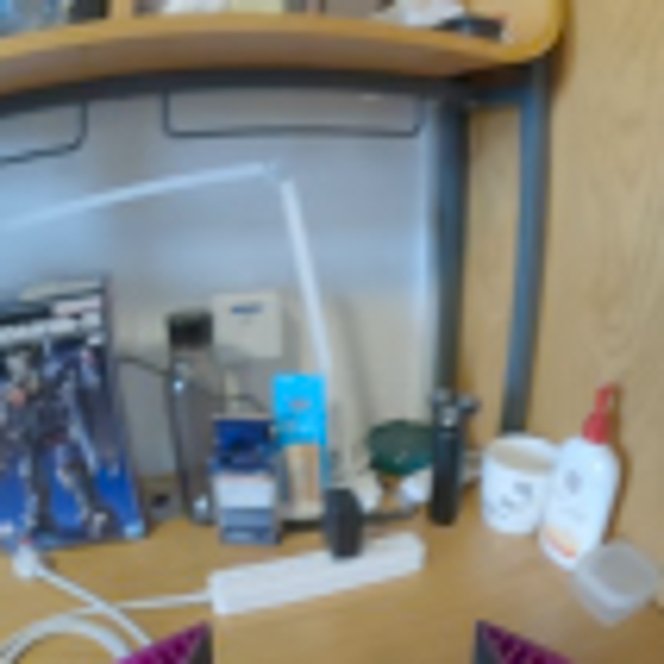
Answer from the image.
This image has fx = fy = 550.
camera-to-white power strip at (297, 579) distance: 50.0 centimetres.
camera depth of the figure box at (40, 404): 50.7 centimetres.
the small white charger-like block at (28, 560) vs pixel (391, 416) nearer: The small white charger-like block at (28, 560).
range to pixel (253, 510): 57.3 centimetres.
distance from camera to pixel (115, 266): 67.1 centimetres.
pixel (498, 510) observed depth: 59.5 centimetres.
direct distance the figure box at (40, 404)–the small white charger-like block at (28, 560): 18.3 centimetres.
